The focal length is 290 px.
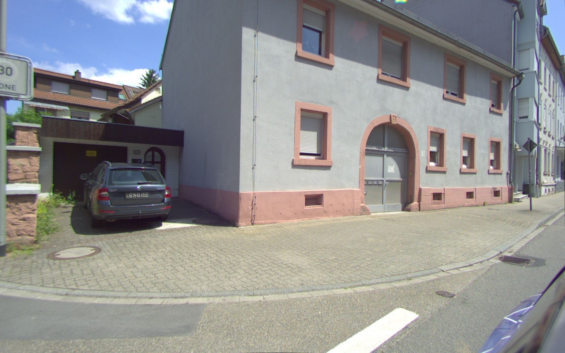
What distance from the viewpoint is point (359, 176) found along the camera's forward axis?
9680 mm

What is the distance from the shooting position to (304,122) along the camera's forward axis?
8.66 meters

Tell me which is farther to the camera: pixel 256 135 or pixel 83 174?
pixel 83 174

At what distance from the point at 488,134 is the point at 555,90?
60.0ft

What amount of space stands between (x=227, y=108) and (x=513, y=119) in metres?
15.7

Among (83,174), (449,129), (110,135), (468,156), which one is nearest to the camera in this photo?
(83,174)

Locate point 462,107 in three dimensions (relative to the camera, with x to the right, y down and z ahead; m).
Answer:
(8.13, -2.81, 12.93)

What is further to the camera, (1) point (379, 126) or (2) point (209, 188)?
(1) point (379, 126)

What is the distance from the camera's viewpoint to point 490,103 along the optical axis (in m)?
14.3

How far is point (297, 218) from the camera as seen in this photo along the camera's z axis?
833 cm

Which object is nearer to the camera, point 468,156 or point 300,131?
point 300,131

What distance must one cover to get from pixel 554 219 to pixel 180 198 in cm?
1404

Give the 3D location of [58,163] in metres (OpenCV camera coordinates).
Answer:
(-7.47, -0.31, 9.89)

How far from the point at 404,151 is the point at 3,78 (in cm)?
1151

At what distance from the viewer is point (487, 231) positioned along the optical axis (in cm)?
789

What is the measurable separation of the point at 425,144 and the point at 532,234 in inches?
190

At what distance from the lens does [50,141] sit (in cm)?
959

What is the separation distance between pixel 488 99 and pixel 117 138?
16460 millimetres

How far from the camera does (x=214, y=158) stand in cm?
891

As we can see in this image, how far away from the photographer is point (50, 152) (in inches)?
377

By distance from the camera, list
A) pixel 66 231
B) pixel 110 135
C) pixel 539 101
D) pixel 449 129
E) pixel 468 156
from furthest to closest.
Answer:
1. pixel 539 101
2. pixel 468 156
3. pixel 449 129
4. pixel 110 135
5. pixel 66 231

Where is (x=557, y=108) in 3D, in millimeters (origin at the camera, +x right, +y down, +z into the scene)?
(24883, -5507, 26044)

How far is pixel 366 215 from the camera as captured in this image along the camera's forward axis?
941cm
